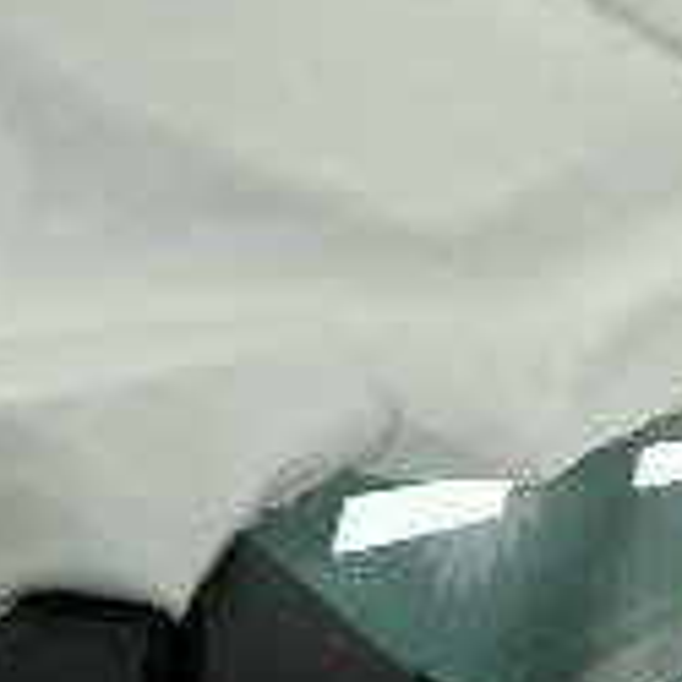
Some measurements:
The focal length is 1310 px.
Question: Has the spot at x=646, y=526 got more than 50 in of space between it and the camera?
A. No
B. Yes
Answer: A. No

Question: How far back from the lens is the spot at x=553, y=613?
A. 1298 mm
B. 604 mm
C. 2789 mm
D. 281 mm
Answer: B. 604 mm

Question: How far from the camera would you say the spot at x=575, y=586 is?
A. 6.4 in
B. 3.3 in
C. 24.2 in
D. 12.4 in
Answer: C. 24.2 in

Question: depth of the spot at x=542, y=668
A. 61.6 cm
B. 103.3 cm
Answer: A. 61.6 cm

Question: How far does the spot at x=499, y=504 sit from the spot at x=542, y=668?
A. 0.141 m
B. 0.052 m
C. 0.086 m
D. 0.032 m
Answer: A. 0.141 m

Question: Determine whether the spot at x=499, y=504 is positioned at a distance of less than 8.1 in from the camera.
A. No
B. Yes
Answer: A. No

